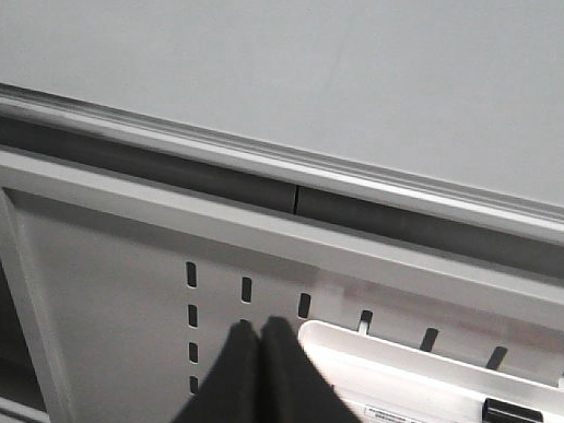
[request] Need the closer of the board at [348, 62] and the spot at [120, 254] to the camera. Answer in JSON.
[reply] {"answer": "board at [348, 62]"}
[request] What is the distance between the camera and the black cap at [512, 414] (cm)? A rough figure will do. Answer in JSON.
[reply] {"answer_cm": 32}
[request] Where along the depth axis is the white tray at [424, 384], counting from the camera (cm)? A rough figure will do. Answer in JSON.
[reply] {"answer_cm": 34}
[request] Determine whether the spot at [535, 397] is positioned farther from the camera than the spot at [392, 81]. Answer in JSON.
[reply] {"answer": true}
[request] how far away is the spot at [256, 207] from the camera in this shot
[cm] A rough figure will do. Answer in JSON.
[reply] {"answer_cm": 32}
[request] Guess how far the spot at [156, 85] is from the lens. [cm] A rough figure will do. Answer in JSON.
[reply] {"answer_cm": 28}
